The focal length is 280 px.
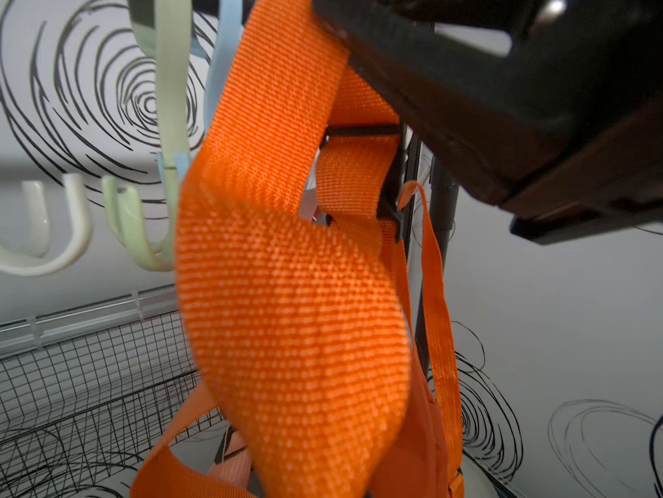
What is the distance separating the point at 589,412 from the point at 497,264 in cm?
27.3

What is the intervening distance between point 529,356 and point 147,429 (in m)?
0.731

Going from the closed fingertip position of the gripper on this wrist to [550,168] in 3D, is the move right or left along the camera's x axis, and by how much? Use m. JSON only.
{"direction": "right", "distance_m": 0.047}

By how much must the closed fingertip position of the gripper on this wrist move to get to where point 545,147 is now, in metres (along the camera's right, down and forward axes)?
(0.043, -0.070, -0.040)

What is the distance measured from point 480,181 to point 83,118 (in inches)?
18.01

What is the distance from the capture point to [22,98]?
0.307m

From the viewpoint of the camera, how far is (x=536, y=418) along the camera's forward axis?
0.557 m

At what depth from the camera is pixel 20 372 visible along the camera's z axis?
0.347m

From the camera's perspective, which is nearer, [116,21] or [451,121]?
[451,121]

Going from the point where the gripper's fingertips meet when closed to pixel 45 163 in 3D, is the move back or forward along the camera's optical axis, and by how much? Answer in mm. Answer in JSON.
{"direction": "forward", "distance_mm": 237}

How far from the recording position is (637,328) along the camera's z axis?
0.425m

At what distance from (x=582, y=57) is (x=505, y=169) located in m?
0.023

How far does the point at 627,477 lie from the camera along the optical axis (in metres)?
0.457

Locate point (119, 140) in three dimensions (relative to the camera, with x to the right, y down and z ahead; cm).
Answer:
(-28.4, -13.6, 36.7)

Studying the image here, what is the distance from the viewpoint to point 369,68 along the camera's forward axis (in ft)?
0.275

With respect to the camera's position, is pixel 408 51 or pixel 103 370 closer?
pixel 408 51

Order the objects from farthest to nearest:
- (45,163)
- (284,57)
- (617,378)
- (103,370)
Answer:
(617,378) → (103,370) → (45,163) → (284,57)

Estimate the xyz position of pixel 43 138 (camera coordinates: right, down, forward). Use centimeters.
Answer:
(-34.3, -12.3, 32.5)

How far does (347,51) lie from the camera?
0.084 meters

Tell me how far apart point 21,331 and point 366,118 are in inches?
18.54

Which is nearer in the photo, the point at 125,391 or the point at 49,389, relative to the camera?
the point at 49,389

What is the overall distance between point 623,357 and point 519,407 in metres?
0.214

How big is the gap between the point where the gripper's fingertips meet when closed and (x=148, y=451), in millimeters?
52

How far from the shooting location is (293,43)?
0.077m

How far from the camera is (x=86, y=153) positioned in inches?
13.82

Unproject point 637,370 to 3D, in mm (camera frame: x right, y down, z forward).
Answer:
(469, 175, 431)

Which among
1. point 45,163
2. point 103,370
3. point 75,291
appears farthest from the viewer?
point 103,370
